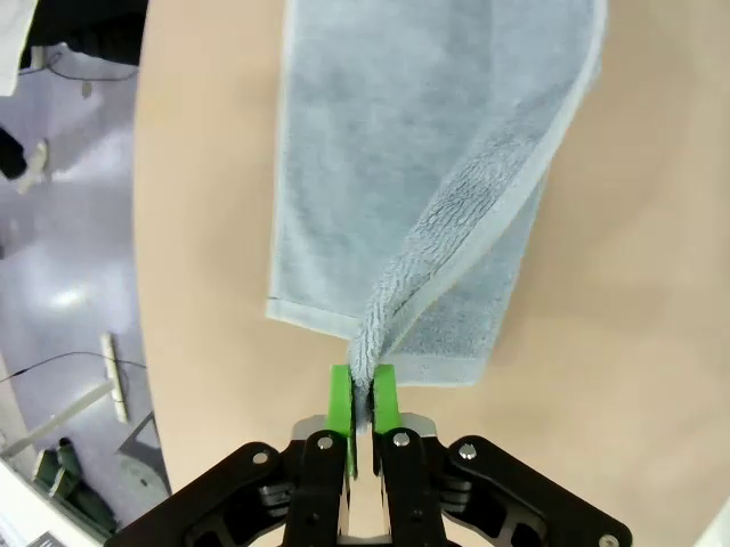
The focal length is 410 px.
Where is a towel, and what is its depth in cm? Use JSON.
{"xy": [429, 108], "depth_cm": 23.7}
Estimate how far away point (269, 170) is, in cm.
27.9
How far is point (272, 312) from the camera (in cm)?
30.9
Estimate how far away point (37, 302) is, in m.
1.868
